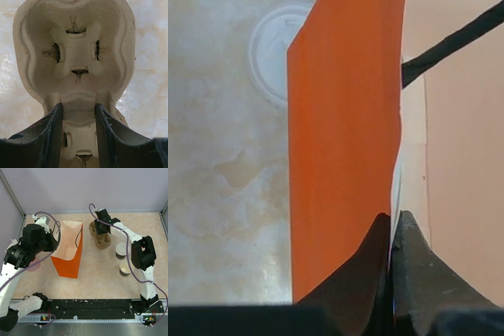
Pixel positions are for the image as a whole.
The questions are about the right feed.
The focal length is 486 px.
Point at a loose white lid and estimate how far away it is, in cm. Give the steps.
Position in the image: (272, 59)
Opposite edges: (263, 93), (284, 4)
Apparent size = sqrt((284 - 263)^2 + (93 - 4)^2) = 91 px
Actual size ≈ 8.0 cm
Depth = focal length * actual size / apparent size = 486 * 8.0 / 91 = 42.7 cm
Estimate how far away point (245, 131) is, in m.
0.43
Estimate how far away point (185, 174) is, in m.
0.41
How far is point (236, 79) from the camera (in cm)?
43.1
